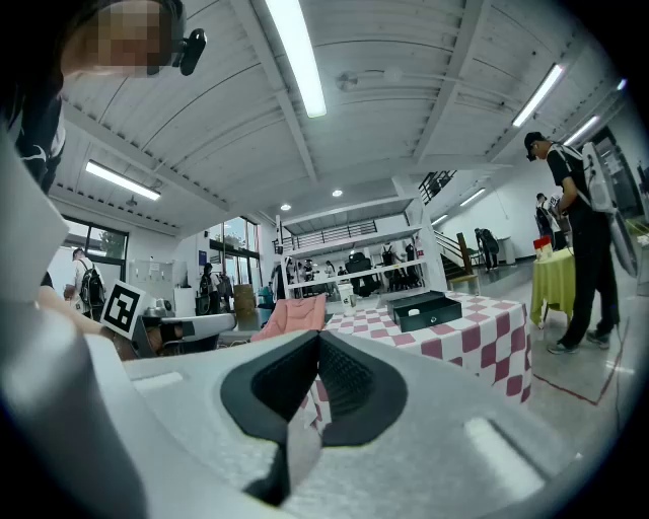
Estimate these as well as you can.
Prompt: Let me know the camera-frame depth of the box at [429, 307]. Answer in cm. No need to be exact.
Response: I'd say 56 cm.

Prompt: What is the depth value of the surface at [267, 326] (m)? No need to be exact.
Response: 1.49 m or so.

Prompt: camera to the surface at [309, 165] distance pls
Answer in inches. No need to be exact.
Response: The surface at [309, 165] sits about 83 in away.

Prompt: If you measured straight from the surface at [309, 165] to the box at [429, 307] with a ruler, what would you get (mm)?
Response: Around 2303 mm, point to point.

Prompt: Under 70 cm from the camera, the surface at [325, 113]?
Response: no

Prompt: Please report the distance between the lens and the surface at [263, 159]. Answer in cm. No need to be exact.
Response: Its depth is about 198 cm.

